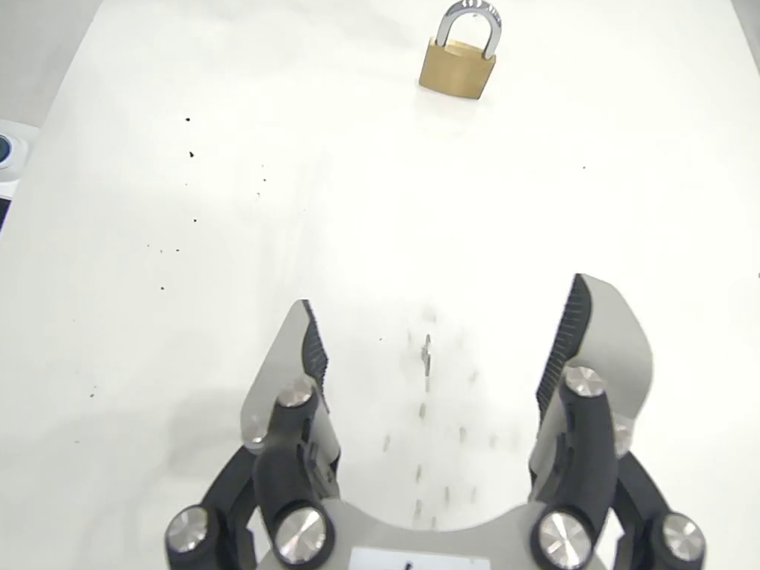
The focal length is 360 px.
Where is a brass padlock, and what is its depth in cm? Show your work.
Position in the image: (455, 69)
Endpoints: (433, 37), (495, 56)
Apparent size = √((495 - 433)² + (56 - 37)²) = 65 px
Actual size ≈ 4.1 cm
Depth = focal length × actual size / apparent size = 360 × 4.1 / 65 = 22.7 cm
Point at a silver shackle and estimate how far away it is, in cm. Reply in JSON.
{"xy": [467, 7], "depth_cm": 20.3}
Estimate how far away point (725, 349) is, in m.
0.230
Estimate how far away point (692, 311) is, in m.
0.232
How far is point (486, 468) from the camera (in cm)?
17.3
